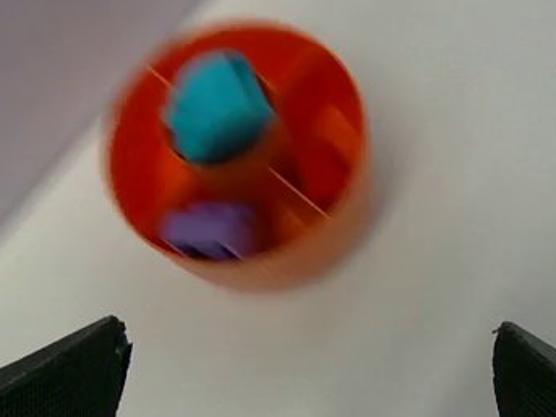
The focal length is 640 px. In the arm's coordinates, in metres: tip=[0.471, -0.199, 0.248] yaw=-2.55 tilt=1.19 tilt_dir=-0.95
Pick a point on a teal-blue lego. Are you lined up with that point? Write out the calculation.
Teal-blue lego: pixel (214, 107)
Spot straight below the gripper: (354, 407)
Error right in the picture ≈ -0.059 m
Error up in the picture ≈ 0.127 m
Picture right, in the arm's axes = (cos(yaw), sin(yaw)) = (cos(-2.55), sin(-2.55)) = (-0.830, -0.558)
Picture up, in the arm's axes = (-sin(yaw), cos(yaw)) = (0.558, -0.830)
Move = error right * picture right + error up * picture up = -0.059 * (-0.830, -0.558) + 0.127 * (0.558, -0.830) = (0.120, -0.072) m
New position = tip + move = (0.471, -0.199) + (0.120, -0.072) = (0.591, -0.271) m
Length of the move = sqrt(0.120^2 + (-0.072)^2) = 0.140 m
Lined up (within 0.02 m)? 0.140 >= 0.02, so no
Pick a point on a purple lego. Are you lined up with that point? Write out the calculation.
Purple lego: pixel (205, 229)
Spot straight below the gripper: (354, 407)
Error right in the picture ≈ -0.072 m
Error up in the picture ≈ 0.082 m
Picture right, in the arm's axes = (cos(yaw), sin(yaw)) = (cos(-2.55), sin(-2.55)) = (-0.830, -0.558)
Picture up, in the arm's axes = (-sin(yaw), cos(yaw)) = (0.558, -0.830)
Move = error right * picture right + error up * picture up = -0.072 * (-0.830, -0.558) + 0.082 * (0.558, -0.830) = (0.106, -0.028) m
New position = tip + move = (0.471, -0.199) + (0.106, -0.028) = (0.577, -0.227) m
Length of the move = sqrt(0.106^2 + (-0.028)^2) = 0.110 m
Lined up (within 0.02 m)? 0.110 >= 0.02, so no
